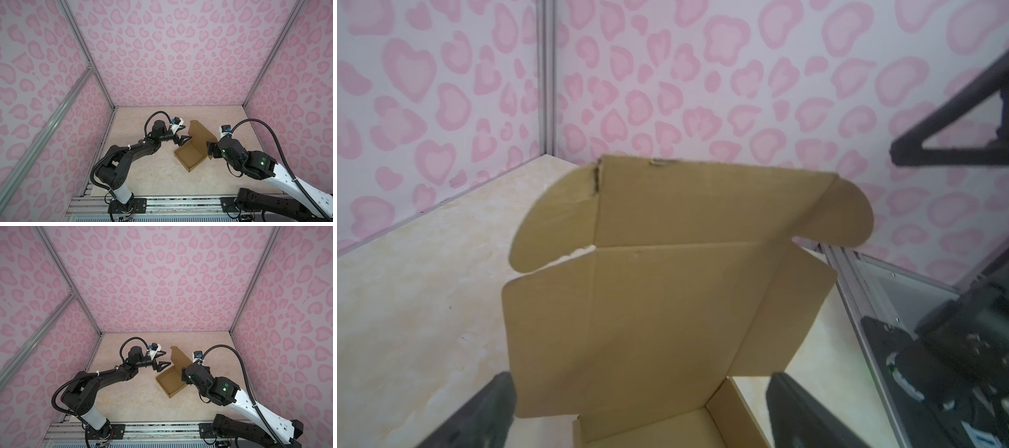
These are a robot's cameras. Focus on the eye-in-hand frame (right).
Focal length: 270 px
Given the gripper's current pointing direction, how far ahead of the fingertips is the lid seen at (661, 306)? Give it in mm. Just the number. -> 80
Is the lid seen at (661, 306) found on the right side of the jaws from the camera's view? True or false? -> true
